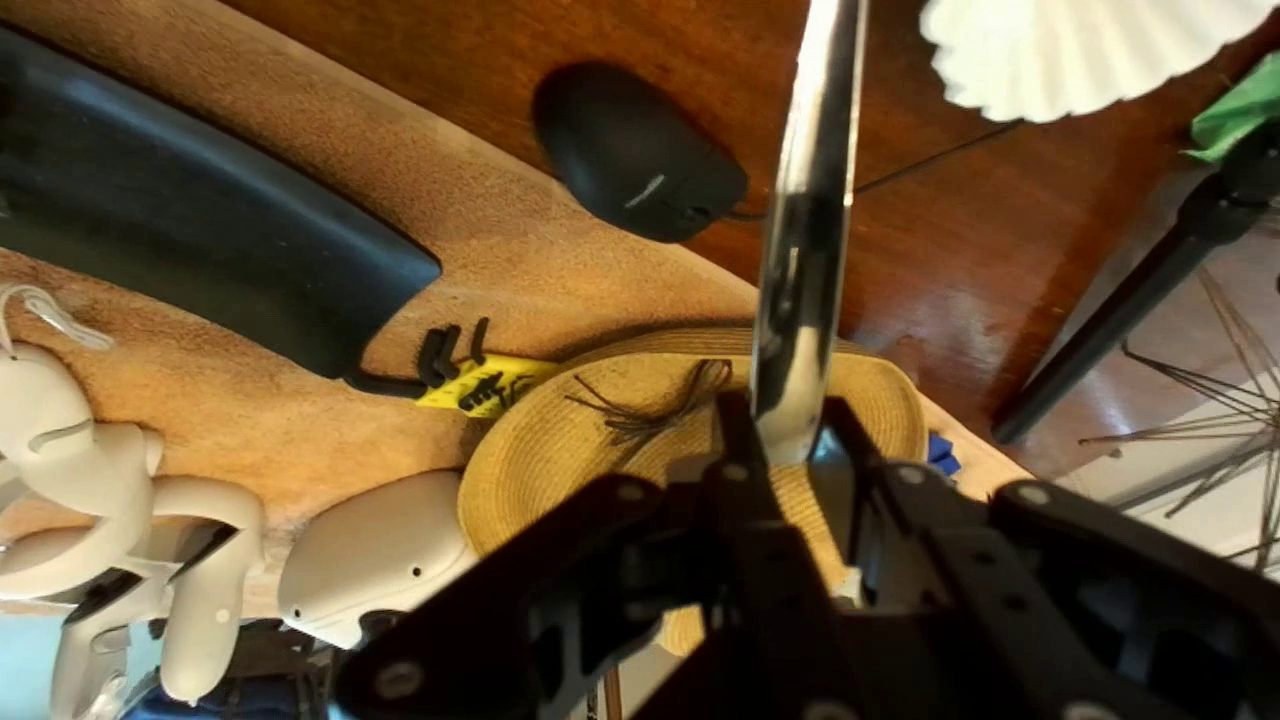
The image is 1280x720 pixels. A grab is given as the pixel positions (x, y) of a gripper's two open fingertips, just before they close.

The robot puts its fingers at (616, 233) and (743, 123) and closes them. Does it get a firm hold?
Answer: Yes

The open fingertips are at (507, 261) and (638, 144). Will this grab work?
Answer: No

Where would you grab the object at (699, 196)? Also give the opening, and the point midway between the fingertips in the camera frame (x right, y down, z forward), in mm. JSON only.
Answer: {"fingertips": [[573, 216], [679, 70]], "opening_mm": 85, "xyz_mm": [-10, -92, 317]}

